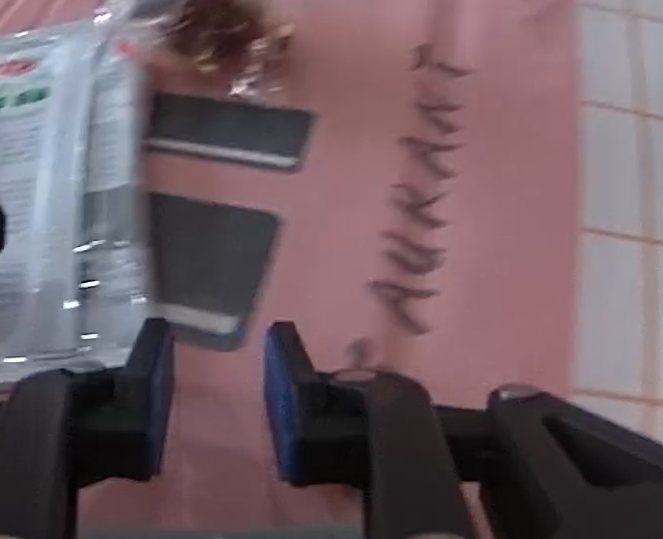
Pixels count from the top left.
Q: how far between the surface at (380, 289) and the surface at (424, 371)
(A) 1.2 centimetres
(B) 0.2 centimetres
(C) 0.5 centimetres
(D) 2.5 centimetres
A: D
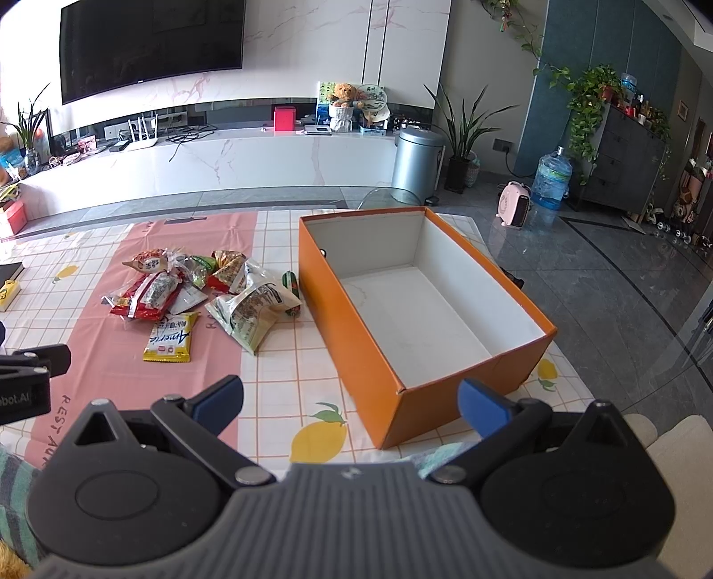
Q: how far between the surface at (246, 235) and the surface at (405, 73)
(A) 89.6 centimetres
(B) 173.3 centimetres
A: B
